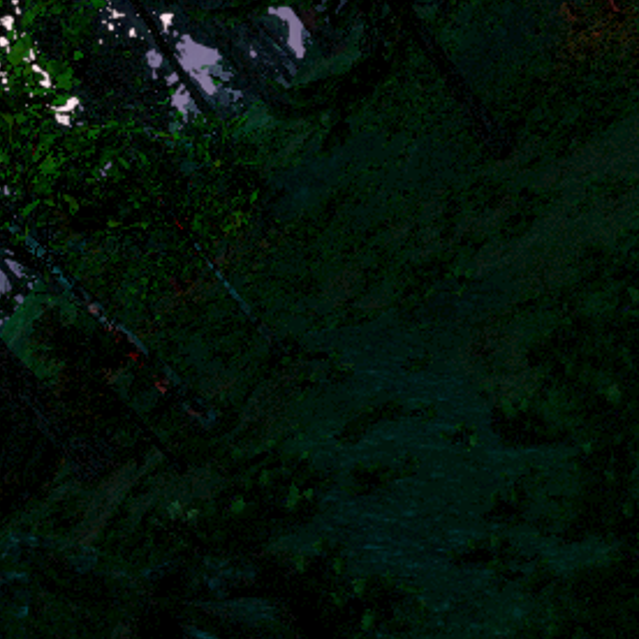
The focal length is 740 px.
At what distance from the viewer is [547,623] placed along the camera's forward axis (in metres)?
7.18

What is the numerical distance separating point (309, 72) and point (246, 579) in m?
38.5

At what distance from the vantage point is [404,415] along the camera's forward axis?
42.0 ft

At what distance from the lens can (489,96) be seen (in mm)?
23852

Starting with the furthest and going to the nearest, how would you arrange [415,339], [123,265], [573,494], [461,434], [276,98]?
[276,98]
[415,339]
[123,265]
[461,434]
[573,494]

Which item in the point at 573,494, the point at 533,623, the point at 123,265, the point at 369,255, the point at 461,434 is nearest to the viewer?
the point at 533,623

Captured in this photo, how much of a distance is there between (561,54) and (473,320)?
11268 millimetres

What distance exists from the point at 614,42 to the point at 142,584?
19430mm

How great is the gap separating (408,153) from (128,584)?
20.8m

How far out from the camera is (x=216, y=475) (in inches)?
491

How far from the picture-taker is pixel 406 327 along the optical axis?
16.2 metres

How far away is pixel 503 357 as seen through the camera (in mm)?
14450

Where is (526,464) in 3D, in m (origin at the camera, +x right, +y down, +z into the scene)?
(2.94, 1.99, 10.49)

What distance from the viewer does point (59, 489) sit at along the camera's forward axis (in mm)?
19961

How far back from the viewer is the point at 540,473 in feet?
33.8

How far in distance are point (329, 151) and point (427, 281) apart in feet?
14.2

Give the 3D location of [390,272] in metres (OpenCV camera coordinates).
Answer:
(2.16, -1.48, 21.83)

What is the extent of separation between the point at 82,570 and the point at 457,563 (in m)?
4.17

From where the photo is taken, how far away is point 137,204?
41.9 ft

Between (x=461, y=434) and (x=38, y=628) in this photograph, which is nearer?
(x=38, y=628)

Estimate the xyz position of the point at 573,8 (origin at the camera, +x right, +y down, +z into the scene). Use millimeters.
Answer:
(8244, -10101, 22609)

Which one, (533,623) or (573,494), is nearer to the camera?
(533,623)

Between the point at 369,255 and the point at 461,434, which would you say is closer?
the point at 461,434
